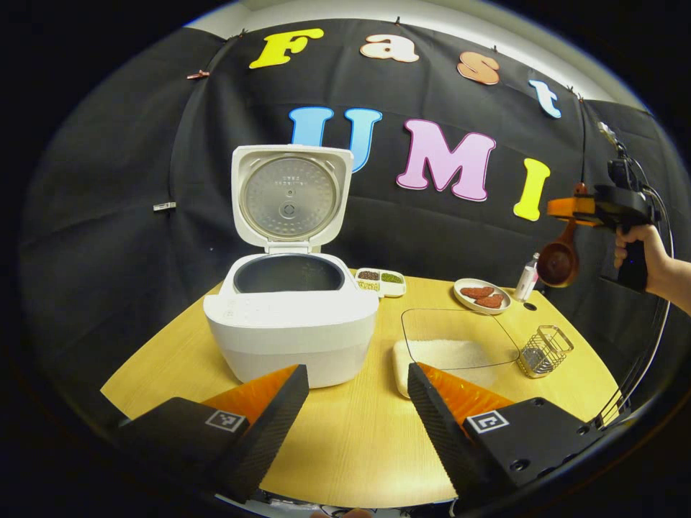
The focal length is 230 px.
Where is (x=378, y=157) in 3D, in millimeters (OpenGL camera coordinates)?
(110, 394, -712)

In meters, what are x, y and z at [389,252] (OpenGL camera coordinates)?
(0.159, 0.029, -0.830)

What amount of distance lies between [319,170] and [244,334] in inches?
14.08

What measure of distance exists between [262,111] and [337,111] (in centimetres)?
28.8

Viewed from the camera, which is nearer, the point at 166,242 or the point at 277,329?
the point at 277,329

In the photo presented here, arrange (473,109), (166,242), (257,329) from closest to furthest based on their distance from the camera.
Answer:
(257,329)
(473,109)
(166,242)

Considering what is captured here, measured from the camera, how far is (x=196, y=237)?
787mm

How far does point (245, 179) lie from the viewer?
39.2 centimetres

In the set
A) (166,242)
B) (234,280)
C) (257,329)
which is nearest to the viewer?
(257,329)

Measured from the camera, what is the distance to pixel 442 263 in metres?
0.82

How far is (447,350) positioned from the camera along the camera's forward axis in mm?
391

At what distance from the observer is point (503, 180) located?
0.67m

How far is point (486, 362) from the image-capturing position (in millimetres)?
358

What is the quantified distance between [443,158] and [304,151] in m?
0.54

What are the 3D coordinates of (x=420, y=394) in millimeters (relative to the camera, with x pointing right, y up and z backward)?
(43, -90, -107)

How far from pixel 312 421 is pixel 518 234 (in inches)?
37.95

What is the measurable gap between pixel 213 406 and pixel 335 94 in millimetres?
930

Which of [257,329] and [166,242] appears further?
[166,242]

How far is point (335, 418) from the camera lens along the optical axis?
26.4cm

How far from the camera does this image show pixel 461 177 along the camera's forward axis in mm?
696

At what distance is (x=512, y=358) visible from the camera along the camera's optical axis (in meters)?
0.38

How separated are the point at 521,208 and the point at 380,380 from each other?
0.86 meters

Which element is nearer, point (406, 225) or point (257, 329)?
point (257, 329)
